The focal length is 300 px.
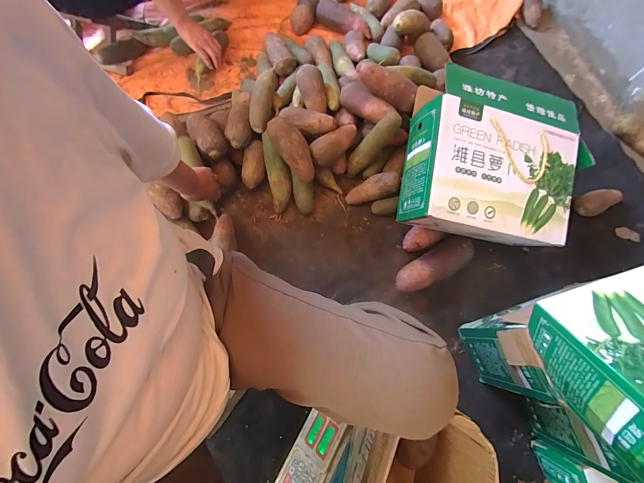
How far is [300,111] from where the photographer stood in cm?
76.9

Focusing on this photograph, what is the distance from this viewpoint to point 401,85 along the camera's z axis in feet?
2.398

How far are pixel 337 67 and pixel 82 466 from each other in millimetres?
1001

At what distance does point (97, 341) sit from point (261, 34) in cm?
107.4

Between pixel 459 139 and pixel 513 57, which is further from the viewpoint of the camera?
pixel 513 57

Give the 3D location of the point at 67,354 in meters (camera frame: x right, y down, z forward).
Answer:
(-0.173, 0.077, 0.205)

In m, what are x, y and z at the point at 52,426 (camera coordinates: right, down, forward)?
(-0.180, 0.124, 0.202)

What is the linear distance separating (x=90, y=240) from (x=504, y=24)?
4.463ft

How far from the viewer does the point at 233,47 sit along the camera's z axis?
971 mm

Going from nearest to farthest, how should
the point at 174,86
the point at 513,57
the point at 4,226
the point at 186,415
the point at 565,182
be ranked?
the point at 4,226 → the point at 186,415 → the point at 565,182 → the point at 174,86 → the point at 513,57

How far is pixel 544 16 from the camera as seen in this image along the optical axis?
1.009 metres

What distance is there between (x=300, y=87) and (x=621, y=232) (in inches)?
36.91

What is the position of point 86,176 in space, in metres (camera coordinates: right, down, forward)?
(-0.162, -0.045, 0.207)

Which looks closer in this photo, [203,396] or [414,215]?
[203,396]

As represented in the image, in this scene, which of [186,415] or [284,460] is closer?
[186,415]

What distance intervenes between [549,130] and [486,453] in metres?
0.656

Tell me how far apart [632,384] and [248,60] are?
3.712 ft

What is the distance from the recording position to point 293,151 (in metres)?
0.733

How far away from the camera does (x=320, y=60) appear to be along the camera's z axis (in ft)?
2.962

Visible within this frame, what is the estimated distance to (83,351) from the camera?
21.6cm

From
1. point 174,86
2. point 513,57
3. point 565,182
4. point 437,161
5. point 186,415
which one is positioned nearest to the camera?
point 186,415

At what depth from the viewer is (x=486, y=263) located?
804mm

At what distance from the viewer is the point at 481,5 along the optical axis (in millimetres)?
1080
